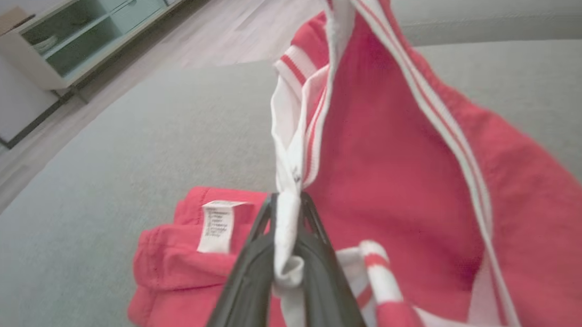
Q1. Which object, the spot at pixel column 34, row 95 or the spot at pixel column 542, row 80, has more distance to the camera?
[A] the spot at pixel column 542, row 80
[B] the spot at pixel column 34, row 95
A1. [B]

Q2. Estimate the camera's range to the spot at pixel column 128, row 123.
[A] 218 mm
[B] 113 mm
[C] 419 mm
A2. [C]

Q3. please estimate depth for the spot at pixel column 253, row 136
[A] 70 mm
[B] 284 mm
[C] 570 mm
[D] 141 mm
A3. [B]

Q4. Which one's nearer, the spot at pixel column 263, row 25 or the spot at pixel column 248, row 99?
[A] the spot at pixel column 263, row 25
[B] the spot at pixel column 248, row 99
A4. [B]

